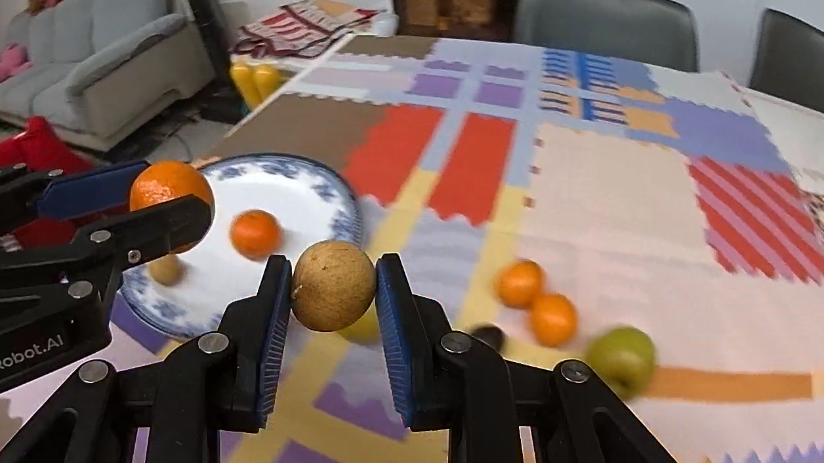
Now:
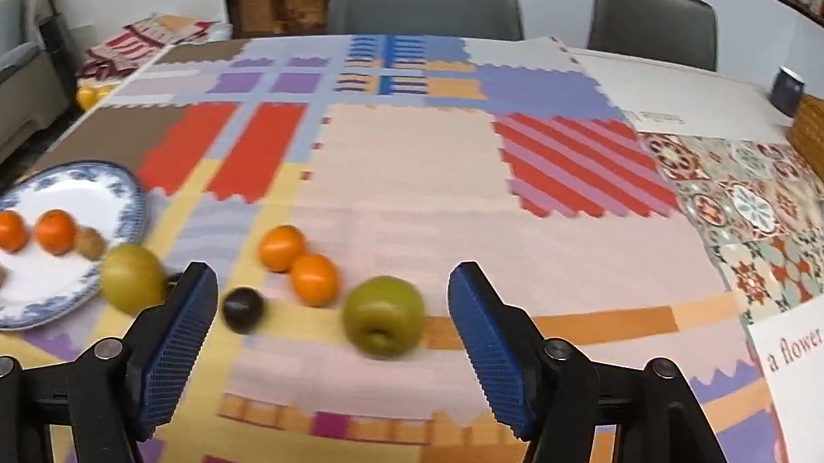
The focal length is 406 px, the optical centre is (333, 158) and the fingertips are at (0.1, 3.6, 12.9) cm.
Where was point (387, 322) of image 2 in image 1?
[630, 372]
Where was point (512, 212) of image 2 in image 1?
[708, 264]
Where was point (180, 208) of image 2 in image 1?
[400, 223]
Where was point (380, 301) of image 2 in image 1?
[626, 351]
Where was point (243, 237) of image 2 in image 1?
[472, 263]
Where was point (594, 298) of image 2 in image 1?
[763, 359]
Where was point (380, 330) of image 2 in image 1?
[620, 379]
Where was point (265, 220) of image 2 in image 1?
[494, 248]
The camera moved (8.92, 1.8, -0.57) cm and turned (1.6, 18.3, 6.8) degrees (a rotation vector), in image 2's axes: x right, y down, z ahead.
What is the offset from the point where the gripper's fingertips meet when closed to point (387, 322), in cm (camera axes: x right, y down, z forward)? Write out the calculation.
In image 1: (630, 372)
Lens distortion: too large to triangulate
Depth by eye ~ 19.8 cm
Right of the camera ~ 2.8 cm
Down from the camera ~ 8.6 cm
Offset = (right, down, depth) - fingertips = (2.8, 8.6, 19.8) - (0.1, 3.6, 12.9) = (2.7, 5.0, 6.9) cm
Would the fingertips close on that exact spot? no
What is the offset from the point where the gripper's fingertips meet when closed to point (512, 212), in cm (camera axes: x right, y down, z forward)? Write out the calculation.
In image 1: (708, 264)
Lens distortion: too large to triangulate
Depth by eye ~ 30.9 cm
Right of the camera ~ 14.7 cm
Down from the camera ~ 4.5 cm
Offset = (right, down, depth) - fingertips = (14.7, 4.5, 30.9) - (0.1, 3.6, 12.9) = (14.6, 0.9, 18.0) cm
Would the fingertips close on that exact spot? no
